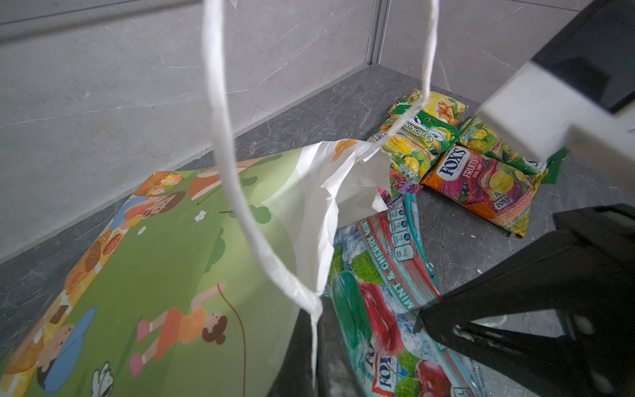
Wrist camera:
Which has the larger distance to the camera, the spot at pixel (x=331, y=38) or the spot at pixel (x=515, y=273)? Answer in a sentence.
Given the spot at pixel (x=331, y=38) and the spot at pixel (x=515, y=273), the farther one from the lens is the spot at pixel (x=331, y=38).

Camera distance of the spot at pixel (x=385, y=161)? Answer in mm. Answer in a sentence.
The distance between the lens and the spot at pixel (x=385, y=161) is 152 millimeters.

So is the spot at pixel (x=492, y=59) further from the camera than 300 millimeters, would you say?
yes

